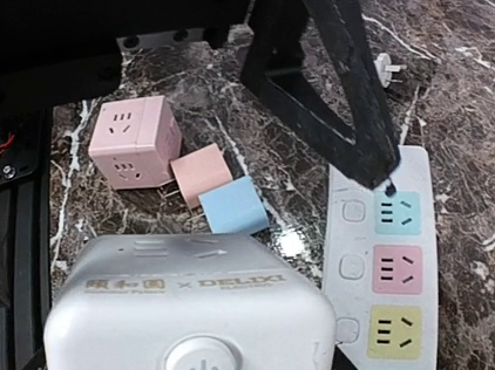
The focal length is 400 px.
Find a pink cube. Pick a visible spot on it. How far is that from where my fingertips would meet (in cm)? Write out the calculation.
Where the fingertips would meet: at (192, 359), depth ≈ 9.4 cm
Pink cube: at (135, 143), depth ≈ 31.2 cm
Forward = object depth - fingertip depth = 31.2 - 9.4 = 21.8 cm
Right of the fingertips ≈ -4.4 cm
Down from the fingertips ≈ -6.2 cm
Straight-line distance = sqrt(forward^2 + right^2 + down^2) = sqrt(21.8^2 + (-4.4)^2 + (-6.2)^2) = 23.1 cm
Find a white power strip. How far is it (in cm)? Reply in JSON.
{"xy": [380, 286], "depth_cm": 22.6}
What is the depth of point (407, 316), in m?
0.21
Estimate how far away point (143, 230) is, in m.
0.33
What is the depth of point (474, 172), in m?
0.28
